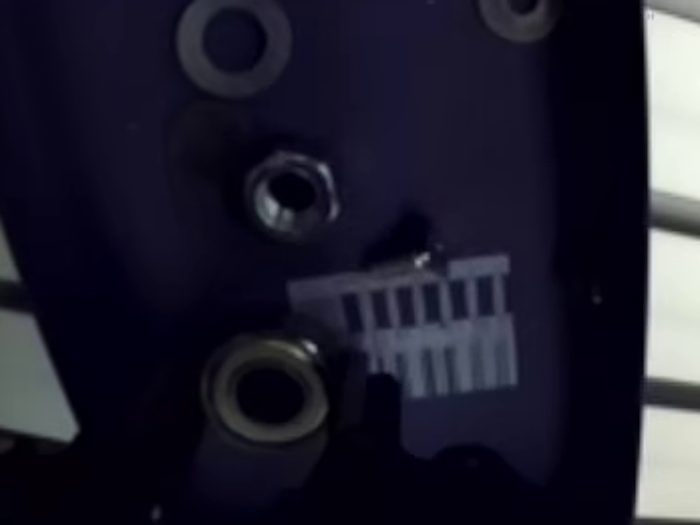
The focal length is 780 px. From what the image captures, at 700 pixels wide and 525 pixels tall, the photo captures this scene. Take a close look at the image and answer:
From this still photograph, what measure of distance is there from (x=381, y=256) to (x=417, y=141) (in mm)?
27

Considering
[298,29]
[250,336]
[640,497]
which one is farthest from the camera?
[640,497]

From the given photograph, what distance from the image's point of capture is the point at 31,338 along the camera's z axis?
0.192m

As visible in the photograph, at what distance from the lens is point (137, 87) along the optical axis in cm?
15.5

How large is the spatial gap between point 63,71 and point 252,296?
0.066 m

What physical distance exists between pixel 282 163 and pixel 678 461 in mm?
142

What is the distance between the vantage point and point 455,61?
0.151 metres

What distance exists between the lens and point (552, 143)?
0.158m

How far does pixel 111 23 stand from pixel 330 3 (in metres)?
0.046

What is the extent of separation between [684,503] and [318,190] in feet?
0.491

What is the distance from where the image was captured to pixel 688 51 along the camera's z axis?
0.504ft

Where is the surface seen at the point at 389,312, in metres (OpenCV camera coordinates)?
(0.009, 0.011, 0.176)

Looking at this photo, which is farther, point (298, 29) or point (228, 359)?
point (228, 359)

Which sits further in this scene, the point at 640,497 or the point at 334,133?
the point at 640,497

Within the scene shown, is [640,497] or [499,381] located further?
[640,497]

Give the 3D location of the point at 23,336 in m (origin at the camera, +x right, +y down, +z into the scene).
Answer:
(-0.087, 0.019, 0.192)

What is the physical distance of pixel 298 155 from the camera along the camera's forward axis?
0.495ft

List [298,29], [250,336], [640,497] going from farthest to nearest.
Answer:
[640,497] > [250,336] > [298,29]

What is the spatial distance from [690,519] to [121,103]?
8.01 inches

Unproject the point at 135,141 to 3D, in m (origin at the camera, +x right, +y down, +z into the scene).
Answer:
(-0.046, -0.026, 0.160)

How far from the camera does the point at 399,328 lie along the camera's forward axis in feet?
0.583

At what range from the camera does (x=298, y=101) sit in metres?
0.156

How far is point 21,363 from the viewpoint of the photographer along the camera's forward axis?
0.195 meters
